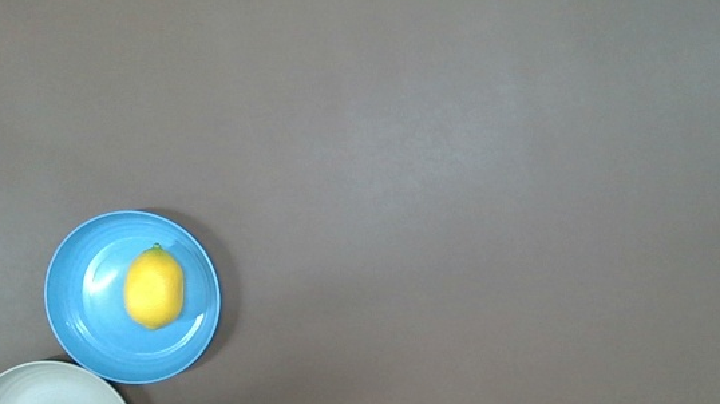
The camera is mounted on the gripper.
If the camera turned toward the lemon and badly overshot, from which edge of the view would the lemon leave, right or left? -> Right.
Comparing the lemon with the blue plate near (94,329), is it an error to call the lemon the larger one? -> Yes.
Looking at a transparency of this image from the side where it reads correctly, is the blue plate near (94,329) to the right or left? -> Left.
